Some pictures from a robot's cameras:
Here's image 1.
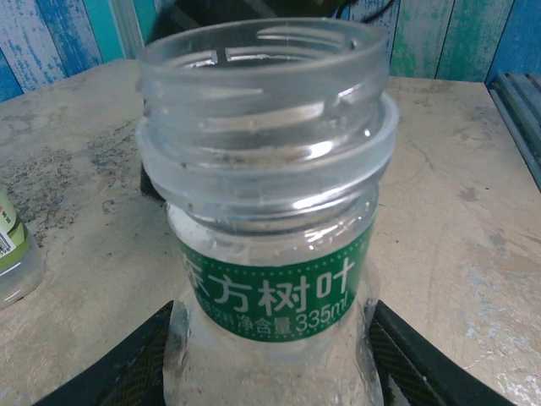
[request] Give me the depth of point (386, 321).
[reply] 3.0 in from the camera.
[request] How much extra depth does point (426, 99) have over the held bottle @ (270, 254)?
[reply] 15.7 in more distance.
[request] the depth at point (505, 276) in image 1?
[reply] 8.4 in from the camera.
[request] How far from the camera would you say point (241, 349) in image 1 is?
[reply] I'd estimate 3.2 in.
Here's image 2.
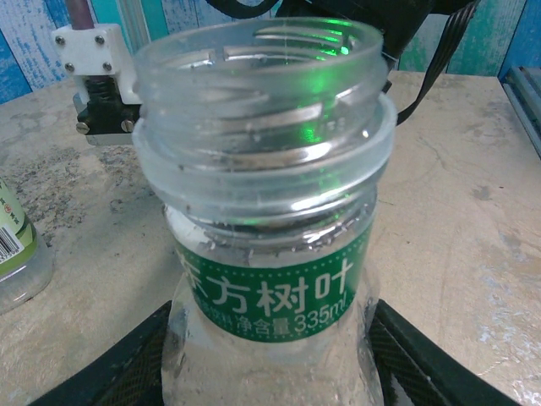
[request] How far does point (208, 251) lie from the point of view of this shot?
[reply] Looks like 2.6 in.
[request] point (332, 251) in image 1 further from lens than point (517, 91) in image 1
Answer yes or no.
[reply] No
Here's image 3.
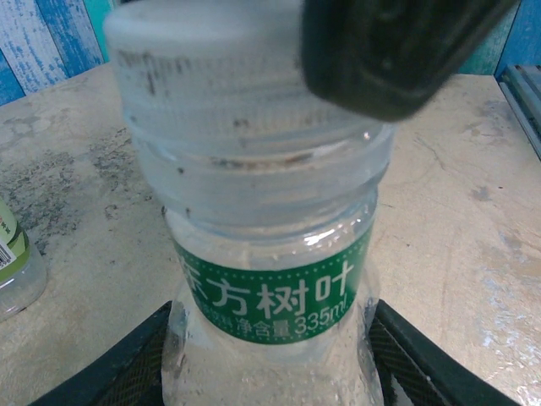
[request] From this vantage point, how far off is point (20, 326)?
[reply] The depth is 7.7 in.
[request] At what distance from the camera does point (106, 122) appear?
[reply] 16.9 in from the camera.
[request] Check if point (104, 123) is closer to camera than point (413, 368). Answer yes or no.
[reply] No
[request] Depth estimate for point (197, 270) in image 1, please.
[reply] Approximately 2.8 in.
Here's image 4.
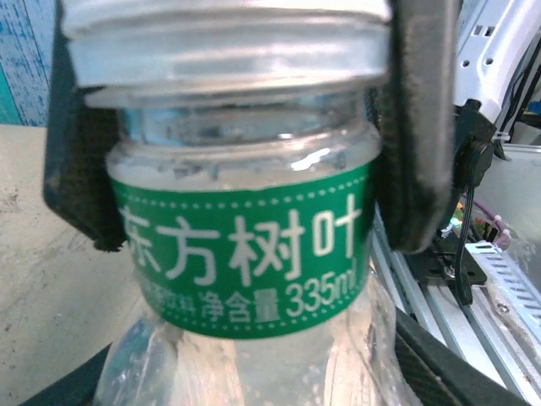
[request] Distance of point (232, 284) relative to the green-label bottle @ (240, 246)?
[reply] Looks like 0.3 in.
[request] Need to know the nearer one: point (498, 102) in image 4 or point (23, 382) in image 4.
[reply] Point (23, 382) in image 4 is closer.
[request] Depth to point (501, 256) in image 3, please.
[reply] Depth: 8.6 in.
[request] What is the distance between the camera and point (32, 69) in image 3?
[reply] It's 21.7 in away.
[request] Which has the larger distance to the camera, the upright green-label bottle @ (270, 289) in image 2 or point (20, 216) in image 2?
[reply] Probably point (20, 216) in image 2.
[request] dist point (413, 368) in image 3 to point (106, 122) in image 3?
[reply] Looks like 18.1 in.
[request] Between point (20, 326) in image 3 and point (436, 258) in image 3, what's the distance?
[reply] Best guess: 10.5 in.
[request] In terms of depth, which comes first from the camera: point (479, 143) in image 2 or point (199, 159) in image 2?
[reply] That's point (199, 159) in image 2.
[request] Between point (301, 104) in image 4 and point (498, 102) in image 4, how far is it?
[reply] Somewhere around 12.8 in.
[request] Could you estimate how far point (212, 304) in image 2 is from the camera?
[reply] Roughly 2.9 in.
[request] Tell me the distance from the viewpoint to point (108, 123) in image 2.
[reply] 5.4 in.
